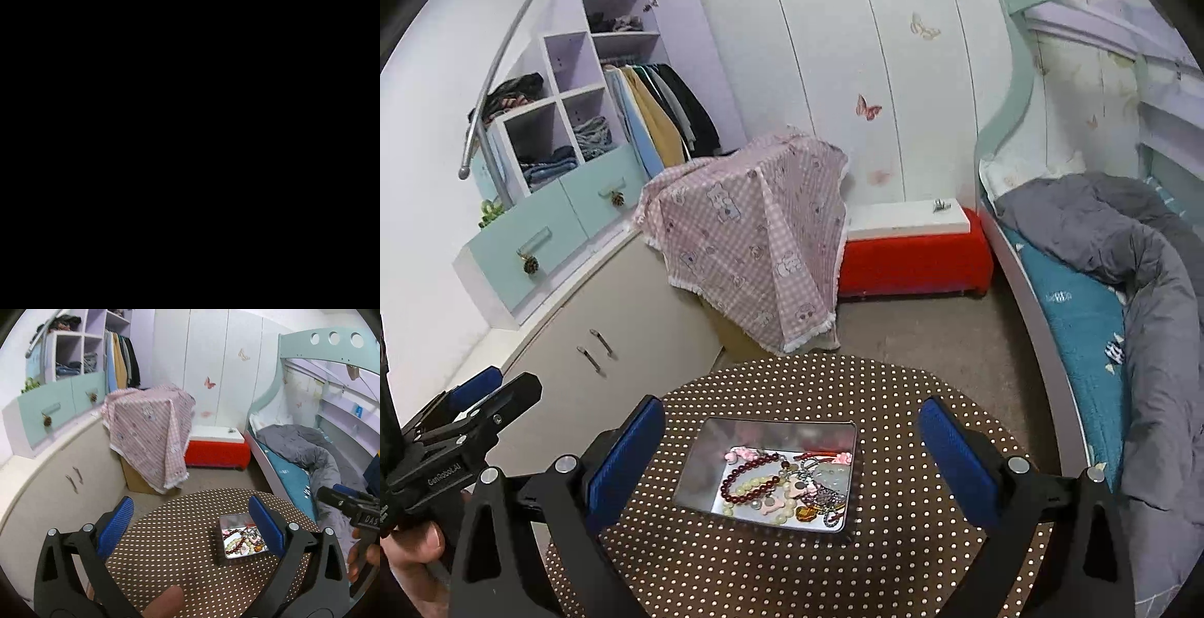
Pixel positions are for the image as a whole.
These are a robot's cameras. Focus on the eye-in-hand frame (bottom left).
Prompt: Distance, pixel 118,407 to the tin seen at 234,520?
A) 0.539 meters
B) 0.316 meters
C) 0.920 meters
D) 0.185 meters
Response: C)

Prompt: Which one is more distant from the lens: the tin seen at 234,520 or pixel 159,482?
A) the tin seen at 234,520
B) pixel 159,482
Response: B)

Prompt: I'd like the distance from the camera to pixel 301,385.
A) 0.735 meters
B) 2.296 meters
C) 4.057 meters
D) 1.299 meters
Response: D)

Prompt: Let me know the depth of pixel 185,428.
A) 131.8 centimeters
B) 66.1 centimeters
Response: A)

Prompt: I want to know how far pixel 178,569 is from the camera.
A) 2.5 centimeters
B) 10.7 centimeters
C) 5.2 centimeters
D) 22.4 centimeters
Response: D)

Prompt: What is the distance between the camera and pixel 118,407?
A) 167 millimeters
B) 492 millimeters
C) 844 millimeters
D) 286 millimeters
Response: C)

